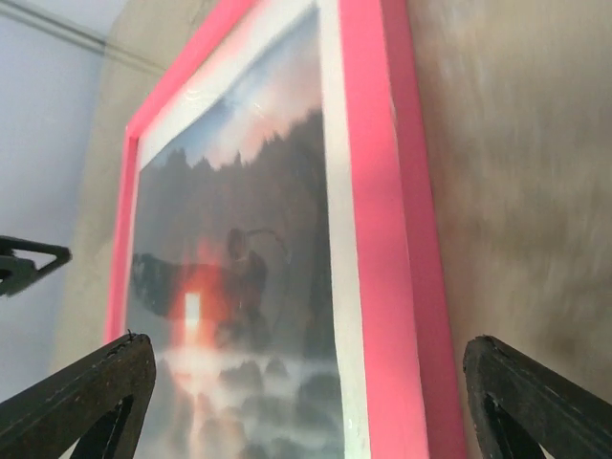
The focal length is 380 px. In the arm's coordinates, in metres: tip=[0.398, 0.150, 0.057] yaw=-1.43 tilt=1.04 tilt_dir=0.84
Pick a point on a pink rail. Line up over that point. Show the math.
Pink rail: at (378, 249)
Going straight down, the gripper lands at: (386, 352)
Error right in the image ≈ -0.001 m
Error up in the image ≈ 0.034 m
Image right, in the arm's axes = (cos(yaw), sin(yaw)) = (cos(-1.43), sin(-1.43)) = (0.140, -0.990)
Image up, in the arm's axes = (-sin(yaw), cos(yaw)) = (0.990, 0.140)
Move = error right · image right + error up · image up = -0.001 · (0.140, -0.990) + 0.034 · (0.990, 0.140) = (0.034, 0.006) m
New position = tip + move = (0.398, 0.150) + (0.034, 0.006) = (0.432, 0.156) m
Length of the move = √(0.034² + 0.006²) = 0.035 m
Lined up already (within 0.02 m)? 0.035 ≥ 0.02, so no
